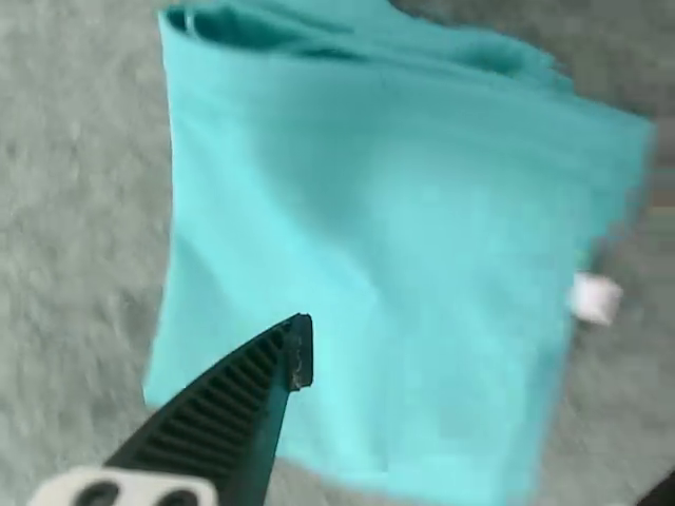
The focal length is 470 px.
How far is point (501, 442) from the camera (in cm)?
19.0
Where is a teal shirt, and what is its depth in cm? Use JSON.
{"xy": [401, 233], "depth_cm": 17.6}
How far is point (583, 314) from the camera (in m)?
0.17
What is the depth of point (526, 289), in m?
0.17
